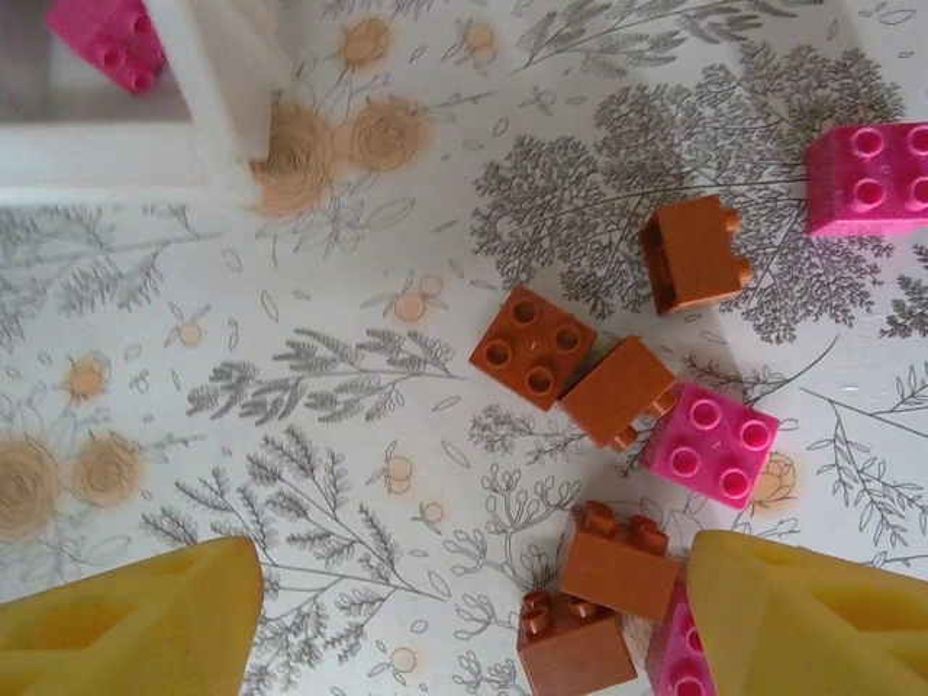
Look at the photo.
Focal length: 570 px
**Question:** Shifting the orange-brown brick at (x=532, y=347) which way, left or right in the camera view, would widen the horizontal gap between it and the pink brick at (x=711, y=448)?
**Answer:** left

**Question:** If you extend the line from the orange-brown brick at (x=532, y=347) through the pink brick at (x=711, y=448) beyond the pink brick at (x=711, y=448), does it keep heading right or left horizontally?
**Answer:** right

